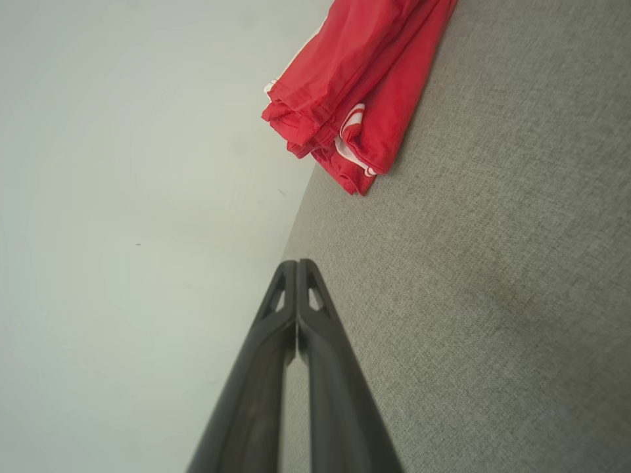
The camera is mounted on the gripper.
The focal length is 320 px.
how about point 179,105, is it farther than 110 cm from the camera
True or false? False
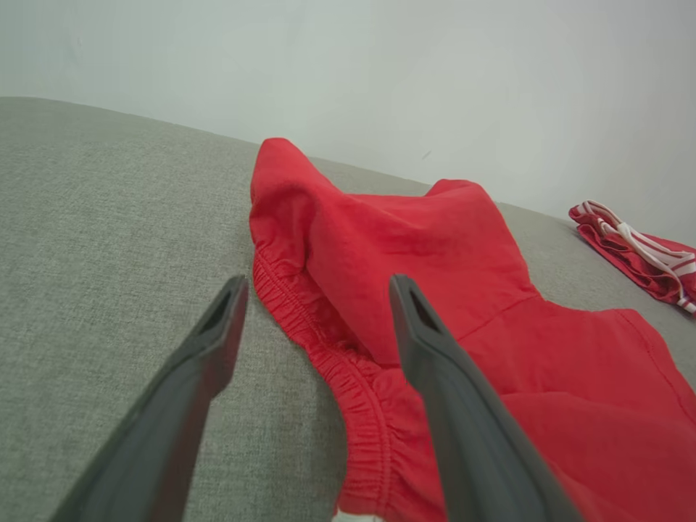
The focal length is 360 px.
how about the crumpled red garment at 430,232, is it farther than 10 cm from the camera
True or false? True
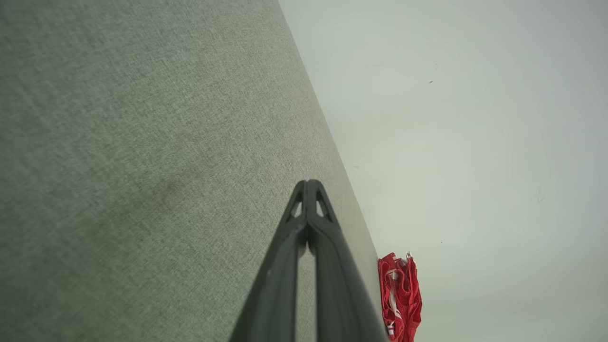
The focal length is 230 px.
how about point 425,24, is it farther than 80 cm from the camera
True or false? False
